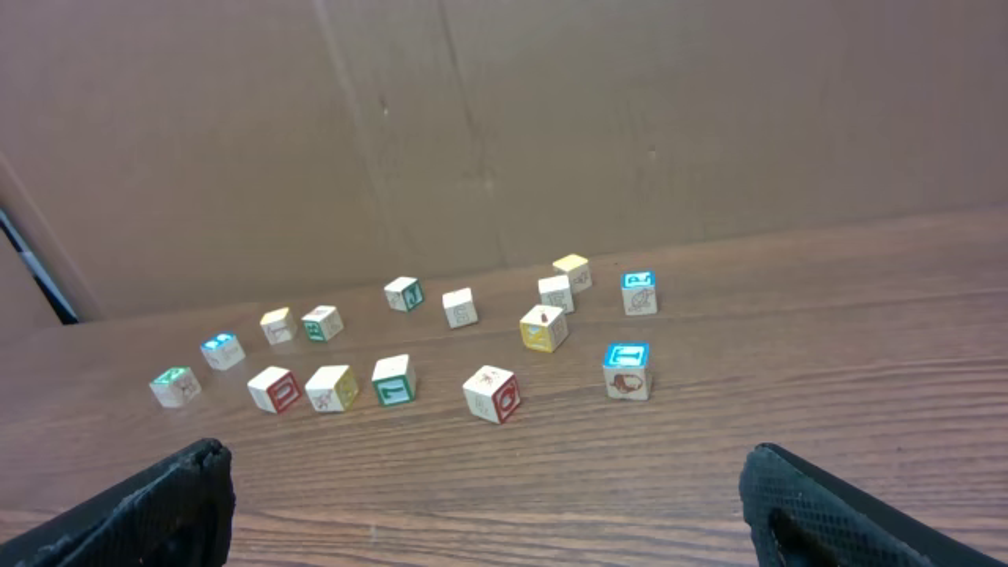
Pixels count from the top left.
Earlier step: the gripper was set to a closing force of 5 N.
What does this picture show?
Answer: It shows a number of small toy blocks with coloured markings spread out on a brown wooden surface, with dark gripper fingers at the bottom corners.
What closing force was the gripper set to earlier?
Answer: 5 N
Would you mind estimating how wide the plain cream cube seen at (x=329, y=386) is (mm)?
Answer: around 45 mm
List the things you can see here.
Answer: Toy blocks, a brown wood-grain surface, a plain brownish wall or panel, and two dark gripper fingers.
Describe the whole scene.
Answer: Small light-coloured cubes with blue, green, red and yellow markings sit apart from each other on a brown wood-grain surface. A plain brownish wall or panel rises behind them. Two dark gripper fingers reach in from the lower left and lower right.
